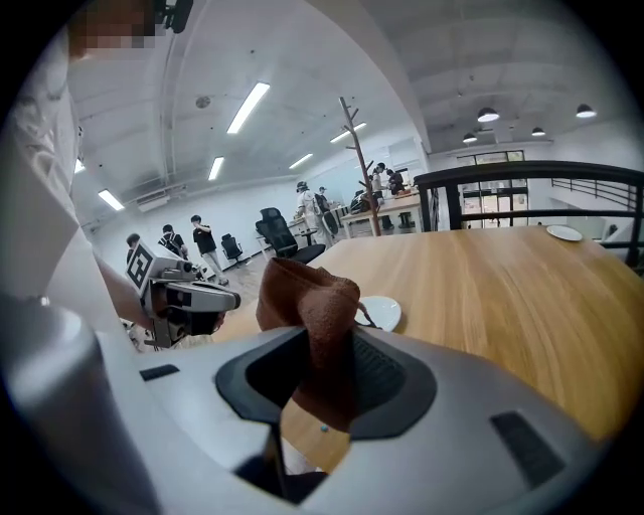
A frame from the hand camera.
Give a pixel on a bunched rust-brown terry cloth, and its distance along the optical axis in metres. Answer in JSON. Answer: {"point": [307, 300], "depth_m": 0.107}
